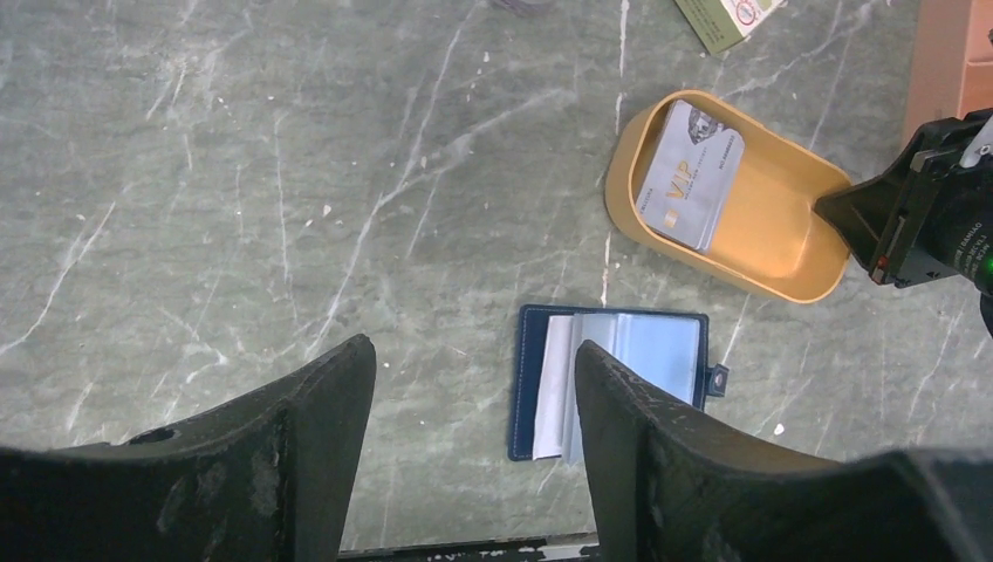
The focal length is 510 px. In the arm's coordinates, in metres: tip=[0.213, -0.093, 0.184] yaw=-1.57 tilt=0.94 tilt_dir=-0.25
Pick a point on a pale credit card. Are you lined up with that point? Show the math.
Pale credit card: pixel (702, 146)
Spot straight below the gripper: (394, 312)
Gap right in the image ~ 0.210 m
Gap up in the image ~ 0.119 m
Image right, in the arm's axes = (cos(yaw), sin(yaw)) = (cos(-1.57), sin(-1.57)) = (0.001, -1.000)
Image up, in the arm's axes = (-sin(yaw), cos(yaw)) = (1.000, 0.001)
Move = gap right * image right + gap up * image up = 0.210 * (0.001, -1.000) + 0.119 * (1.000, 0.001) = (0.119, -0.210) m
Target = tip + move = (0.213, -0.093) + (0.119, -0.210) = (0.332, -0.303) m
Length of the move = sqrt(0.119**2 + (-0.210)**2) = 0.241 m
Lined up (within 0.02 m)? 0.241 >= 0.02, so no
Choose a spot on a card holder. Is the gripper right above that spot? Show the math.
Card holder: pixel (535, 313)
Spot straight below the gripper: (394, 312)
Gap right in the image ~ 0.089 m
Gap up in the image ~ 0.001 m
Image right, in the arm's axes = (cos(yaw), sin(yaw)) = (cos(-1.57), sin(-1.57)) = (0.001, -1.000)
Image up, in the arm's axes = (-sin(yaw), cos(yaw)) = (1.000, 0.001)
Move = gap right * image right + gap up * image up = 0.089 * (0.001, -1.000) + 0.001 * (1.000, 0.001) = (0.001, -0.089) m
Target = tip + move = (0.213, -0.093) + (0.001, -0.089) = (0.214, -0.182) m
Length of the move = sqrt(0.001**2 + (-0.089)**2) = 0.089 m
Lined up (within 0.02 m)? 0.089 >= 0.02, so no
